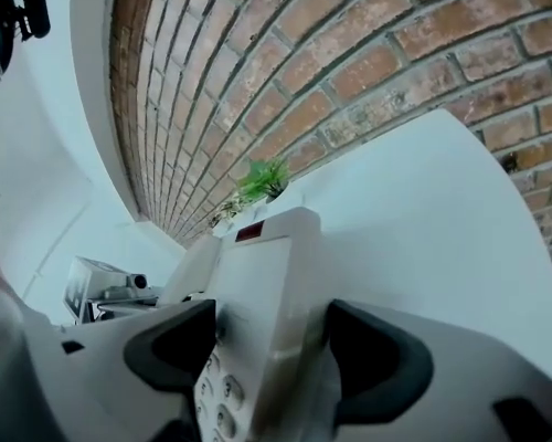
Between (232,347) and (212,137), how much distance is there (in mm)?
440

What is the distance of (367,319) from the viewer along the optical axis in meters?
0.060

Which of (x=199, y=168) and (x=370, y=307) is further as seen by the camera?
(x=199, y=168)

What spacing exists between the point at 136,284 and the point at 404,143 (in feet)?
1.267

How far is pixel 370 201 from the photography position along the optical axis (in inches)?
6.68

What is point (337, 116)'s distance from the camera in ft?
0.783

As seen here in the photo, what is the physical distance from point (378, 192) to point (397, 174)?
32 millimetres

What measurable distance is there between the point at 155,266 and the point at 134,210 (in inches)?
32.23

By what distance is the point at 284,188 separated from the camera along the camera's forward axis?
24.3cm

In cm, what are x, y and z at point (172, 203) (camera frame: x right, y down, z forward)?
(-62.4, -10.4, 91.0)

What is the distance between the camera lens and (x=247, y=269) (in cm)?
10.4

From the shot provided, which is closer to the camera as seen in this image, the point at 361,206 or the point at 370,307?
the point at 370,307

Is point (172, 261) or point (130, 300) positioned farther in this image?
point (172, 261)

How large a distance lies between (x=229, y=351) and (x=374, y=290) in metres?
0.112

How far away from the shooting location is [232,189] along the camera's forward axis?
0.525 metres

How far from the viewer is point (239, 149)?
1.261 ft

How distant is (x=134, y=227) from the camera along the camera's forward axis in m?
1.781

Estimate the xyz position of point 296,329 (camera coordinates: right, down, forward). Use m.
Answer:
(0.009, 0.049, 0.067)

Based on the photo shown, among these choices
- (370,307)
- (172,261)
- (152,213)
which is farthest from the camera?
(172,261)

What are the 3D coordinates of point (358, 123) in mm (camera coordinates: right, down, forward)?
(133, -157, 232)

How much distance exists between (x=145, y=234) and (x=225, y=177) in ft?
6.836

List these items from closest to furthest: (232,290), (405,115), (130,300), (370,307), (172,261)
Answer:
1. (370,307)
2. (232,290)
3. (130,300)
4. (405,115)
5. (172,261)

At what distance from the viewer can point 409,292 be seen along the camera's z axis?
9.1cm
